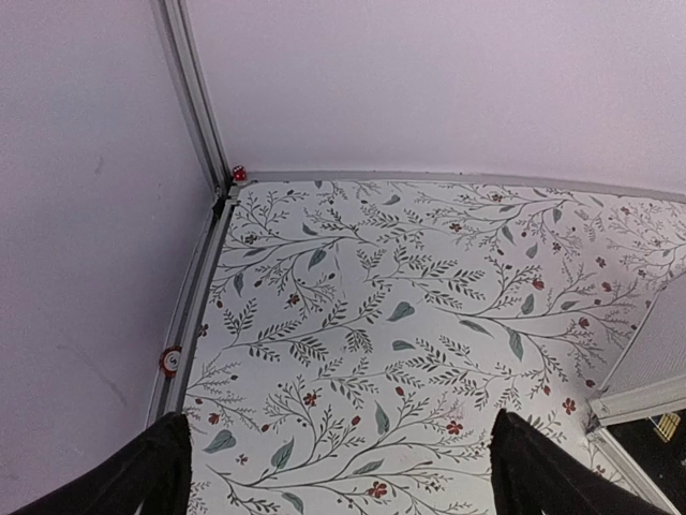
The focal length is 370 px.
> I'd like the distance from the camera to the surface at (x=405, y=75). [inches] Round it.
17 inches.
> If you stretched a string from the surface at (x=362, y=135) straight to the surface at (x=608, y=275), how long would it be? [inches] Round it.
15 inches.
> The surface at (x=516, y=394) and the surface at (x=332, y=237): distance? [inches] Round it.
11 inches.
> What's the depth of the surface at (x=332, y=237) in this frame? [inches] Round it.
18 inches.
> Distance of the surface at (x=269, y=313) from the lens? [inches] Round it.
15 inches.
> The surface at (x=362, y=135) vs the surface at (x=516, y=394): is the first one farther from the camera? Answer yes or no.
Yes.
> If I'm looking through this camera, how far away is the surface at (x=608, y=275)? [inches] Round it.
15 inches.
